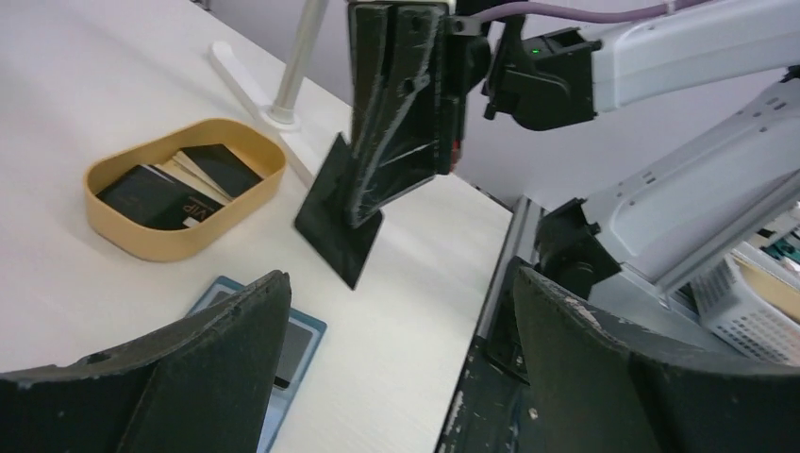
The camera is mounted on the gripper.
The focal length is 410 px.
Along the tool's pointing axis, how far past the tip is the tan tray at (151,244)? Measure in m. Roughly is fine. Approximately 0.11 meters.
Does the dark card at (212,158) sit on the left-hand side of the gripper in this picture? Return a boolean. True
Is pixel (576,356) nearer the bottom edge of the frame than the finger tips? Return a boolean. True.
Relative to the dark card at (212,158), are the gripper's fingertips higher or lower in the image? Lower.
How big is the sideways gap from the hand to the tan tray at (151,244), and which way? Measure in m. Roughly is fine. 0.20 meters to the left.
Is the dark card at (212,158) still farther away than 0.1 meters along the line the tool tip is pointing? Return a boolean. True
